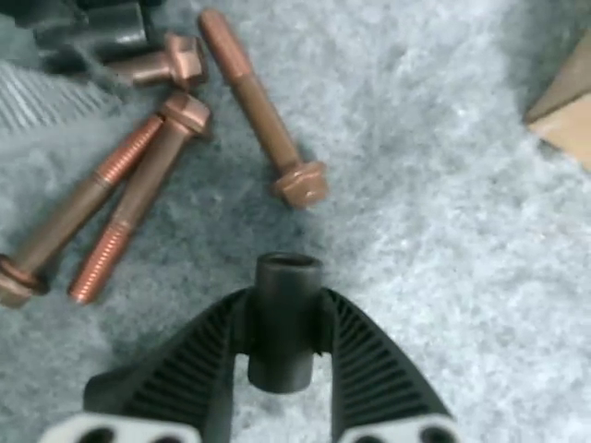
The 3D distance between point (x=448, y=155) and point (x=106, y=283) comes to 0.122m.
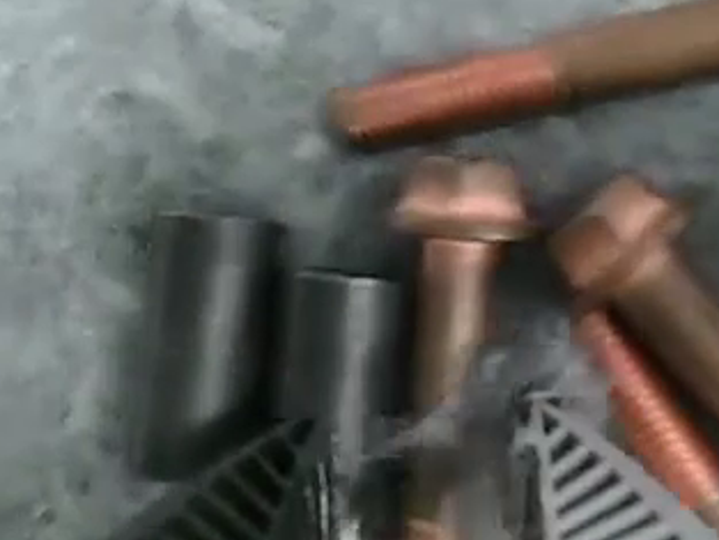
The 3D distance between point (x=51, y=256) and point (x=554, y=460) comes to 0.076m.
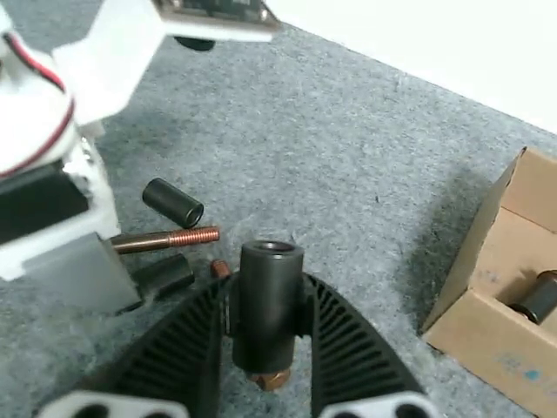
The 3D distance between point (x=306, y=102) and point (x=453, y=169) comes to 0.137m.
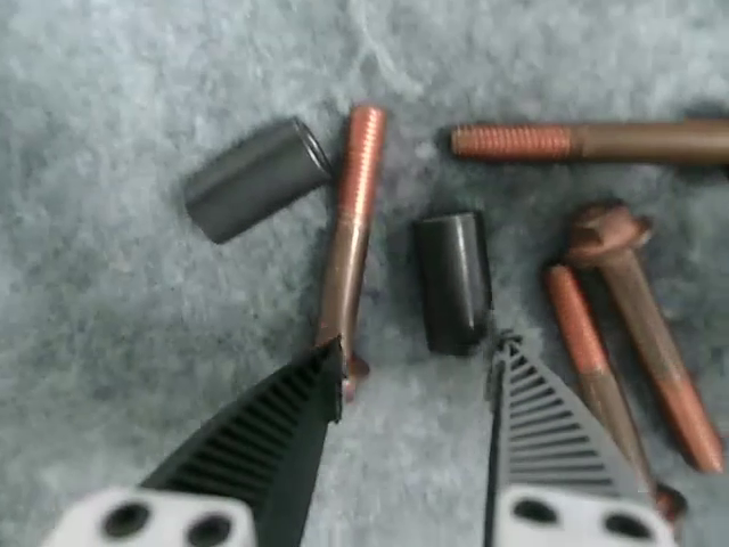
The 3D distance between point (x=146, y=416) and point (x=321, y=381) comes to 0.067m.
